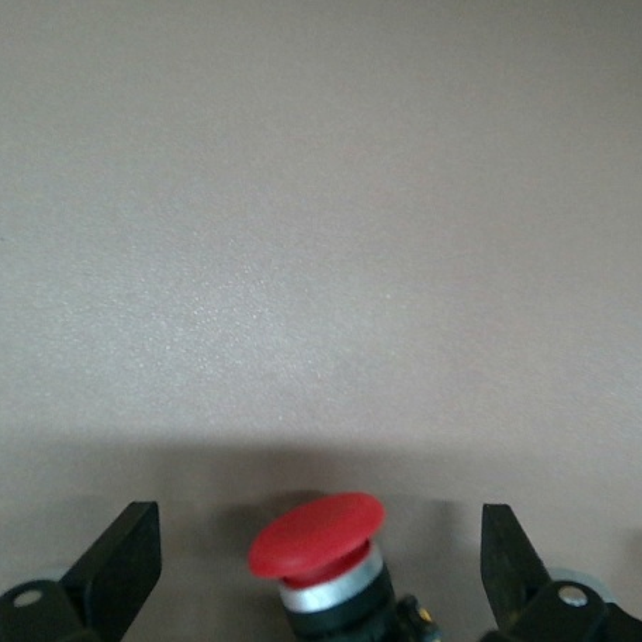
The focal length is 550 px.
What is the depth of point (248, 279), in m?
0.17
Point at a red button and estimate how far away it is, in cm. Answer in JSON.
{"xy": [313, 544], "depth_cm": 14.3}
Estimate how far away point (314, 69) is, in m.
0.19
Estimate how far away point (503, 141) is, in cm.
20.0
